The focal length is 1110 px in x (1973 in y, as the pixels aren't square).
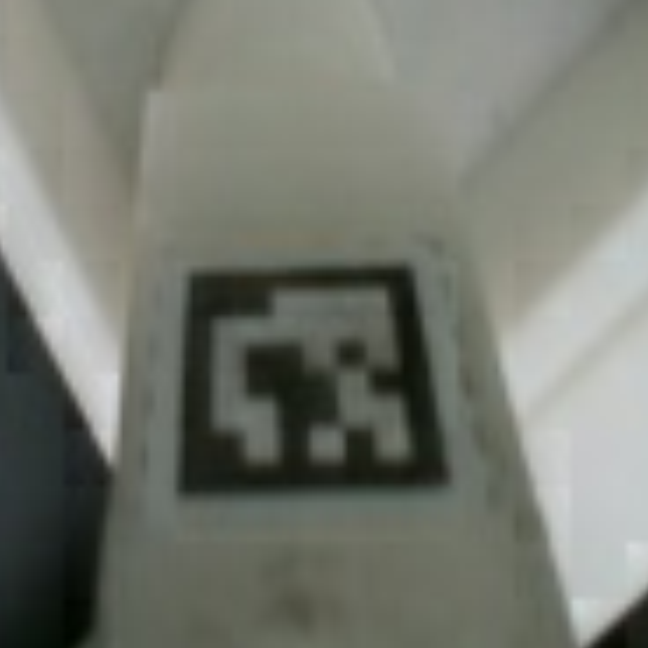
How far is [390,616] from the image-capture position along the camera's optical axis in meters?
0.069

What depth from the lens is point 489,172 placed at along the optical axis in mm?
151

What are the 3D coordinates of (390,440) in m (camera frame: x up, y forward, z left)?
(-0.004, 0.078, -0.005)

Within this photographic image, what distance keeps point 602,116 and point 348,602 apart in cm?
8.2

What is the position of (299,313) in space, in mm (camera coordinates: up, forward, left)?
(0, 86, 2)

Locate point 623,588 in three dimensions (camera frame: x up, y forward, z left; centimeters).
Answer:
(-1.8, 14.4, -3.7)

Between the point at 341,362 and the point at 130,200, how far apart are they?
0.243 feet

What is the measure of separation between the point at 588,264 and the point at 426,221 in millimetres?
43

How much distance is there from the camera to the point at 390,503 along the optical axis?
74mm

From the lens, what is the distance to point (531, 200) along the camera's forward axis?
0.142 meters

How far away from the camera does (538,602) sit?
7.0 cm

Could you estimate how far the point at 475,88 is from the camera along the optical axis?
0.152 metres

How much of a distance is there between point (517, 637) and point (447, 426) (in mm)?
13

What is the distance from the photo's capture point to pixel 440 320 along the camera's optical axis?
0.086 m

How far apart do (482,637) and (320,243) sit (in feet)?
0.095

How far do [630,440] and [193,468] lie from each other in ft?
0.253

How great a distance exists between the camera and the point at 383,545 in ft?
0.236

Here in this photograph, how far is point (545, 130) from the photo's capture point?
0.482 feet
